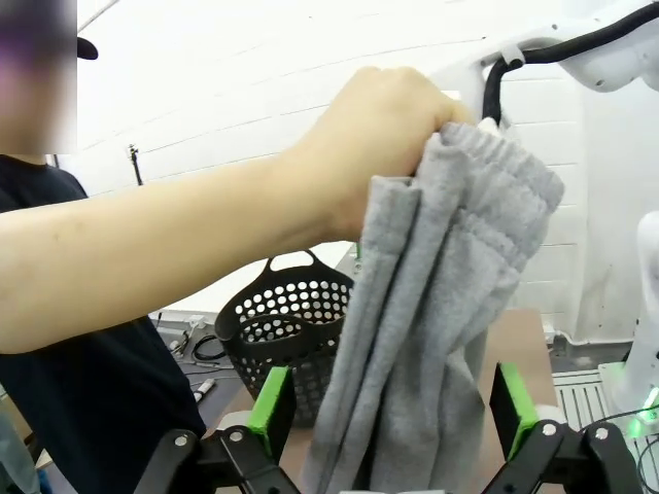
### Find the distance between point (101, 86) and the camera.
2.10m, roughly.

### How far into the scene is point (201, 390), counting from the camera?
About 2.04m from the camera.

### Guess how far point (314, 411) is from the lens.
It's 0.55m away.

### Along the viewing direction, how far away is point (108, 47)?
Approximately 1.96m.

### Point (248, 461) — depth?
The depth is 0.09m.

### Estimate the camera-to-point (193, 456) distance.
Roughly 0.09m.

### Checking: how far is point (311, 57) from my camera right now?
The depth is 1.66m.

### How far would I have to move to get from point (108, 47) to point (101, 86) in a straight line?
Roughly 0.29m.

